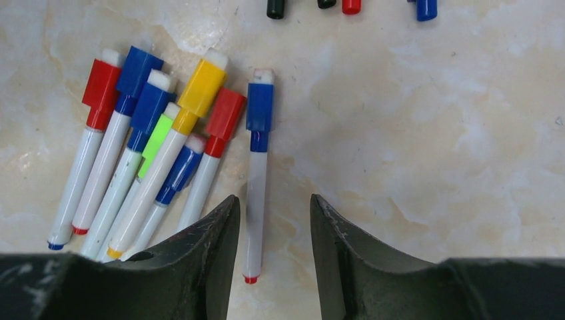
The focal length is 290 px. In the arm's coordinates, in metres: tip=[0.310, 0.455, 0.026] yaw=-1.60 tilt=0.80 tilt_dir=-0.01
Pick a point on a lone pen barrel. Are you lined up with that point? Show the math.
Lone pen barrel: at (255, 193)
Going straight down, the gripper lands at: (275, 199)
Error right in the picture ≈ -0.010 m
Error up in the picture ≈ 0.004 m
Picture right, in the arm's axes = (cos(yaw), sin(yaw)) = (cos(-1.60), sin(-1.60)) = (-0.029, -1.000)
Picture up, in the arm's axes = (-sin(yaw), cos(yaw)) = (1.000, -0.029)
Move = error right · picture right + error up · picture up = -0.010 · (-0.029, -1.000) + 0.004 · (1.000, -0.029) = (0.004, 0.010) m
New position = tip + move = (0.310, 0.455) + (0.004, 0.010) = (0.314, 0.465) m
Distance to move = √(0.004² + 0.010²) = 0.011 m
Lined up (within 0.02 m)? 0.011 < 0.02, so yes
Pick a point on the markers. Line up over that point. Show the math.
Markers: at (106, 175)
Going straight down, the gripper lands at: (275, 199)
Error right in the picture ≈ -0.088 m
Error up in the picture ≈ 0.012 m
Picture right, in the arm's axes = (cos(yaw), sin(yaw)) = (cos(-1.60), sin(-1.60)) = (-0.029, -1.000)
Picture up, in the arm's axes = (-sin(yaw), cos(yaw)) = (1.000, -0.029)
Move = error right · picture right + error up · picture up = -0.088 · (-0.029, -1.000) + 0.012 · (1.000, -0.029) = (0.015, 0.088) m
New position = tip + move = (0.310, 0.455) + (0.015, 0.088) = (0.325, 0.543) m
Distance to move = √(0.015² + 0.088²) = 0.089 m
Lined up to begin with (within 0.02 m)? 0.089 ≥ 0.02, so no
